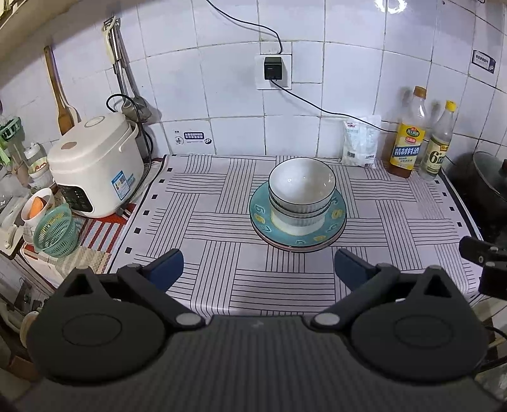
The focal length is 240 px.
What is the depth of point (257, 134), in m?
0.655
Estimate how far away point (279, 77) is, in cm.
46.4
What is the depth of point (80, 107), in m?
0.595
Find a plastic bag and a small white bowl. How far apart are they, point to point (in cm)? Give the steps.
Plastic bag: pixel (361, 138), depth ≈ 57.0 cm
Small white bowl: pixel (301, 183), depth ≈ 43.7 cm
Gap across the image ≈ 23.7 cm
Depth gap = 57.0 - 43.7 = 13.3 cm
Straight-line distance = √(gap across the image² + depth gap²) = √(23.7² + 13.3²) = 27.2 cm
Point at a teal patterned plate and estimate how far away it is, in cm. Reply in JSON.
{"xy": [333, 225], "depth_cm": 44.8}
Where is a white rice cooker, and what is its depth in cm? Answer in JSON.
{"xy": [95, 163], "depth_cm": 44.9}
